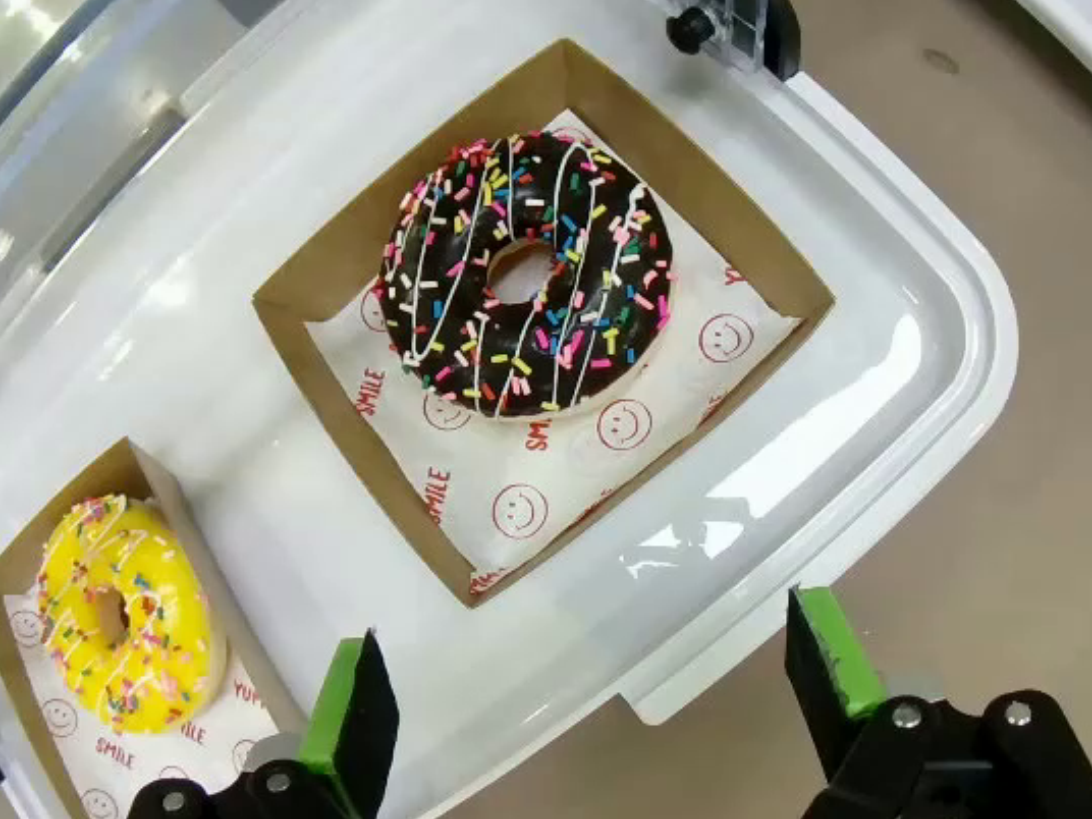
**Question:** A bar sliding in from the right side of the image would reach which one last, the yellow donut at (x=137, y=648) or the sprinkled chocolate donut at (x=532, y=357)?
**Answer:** the yellow donut

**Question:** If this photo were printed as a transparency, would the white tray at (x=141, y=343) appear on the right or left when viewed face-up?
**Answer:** left

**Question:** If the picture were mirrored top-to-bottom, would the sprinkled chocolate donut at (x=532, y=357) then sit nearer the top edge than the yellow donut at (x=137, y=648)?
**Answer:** no

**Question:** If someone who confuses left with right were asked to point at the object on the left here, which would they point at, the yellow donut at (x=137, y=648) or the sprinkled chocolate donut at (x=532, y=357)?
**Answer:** the sprinkled chocolate donut

